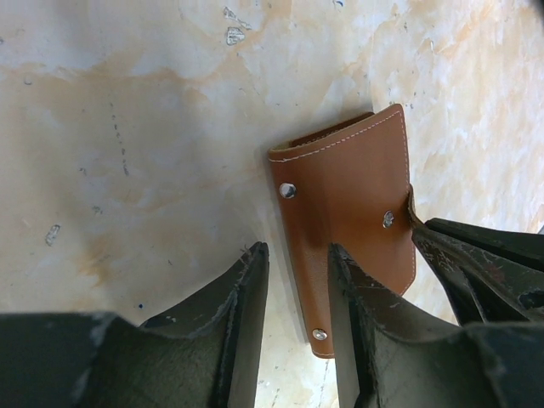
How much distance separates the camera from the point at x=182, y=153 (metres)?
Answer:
0.125
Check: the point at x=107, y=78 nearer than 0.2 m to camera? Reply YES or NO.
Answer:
YES
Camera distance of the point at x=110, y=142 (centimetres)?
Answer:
11.1
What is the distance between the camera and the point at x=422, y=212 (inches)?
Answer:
9.4
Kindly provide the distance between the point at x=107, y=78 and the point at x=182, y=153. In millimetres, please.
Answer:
31
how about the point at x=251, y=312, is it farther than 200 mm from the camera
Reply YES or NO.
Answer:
NO
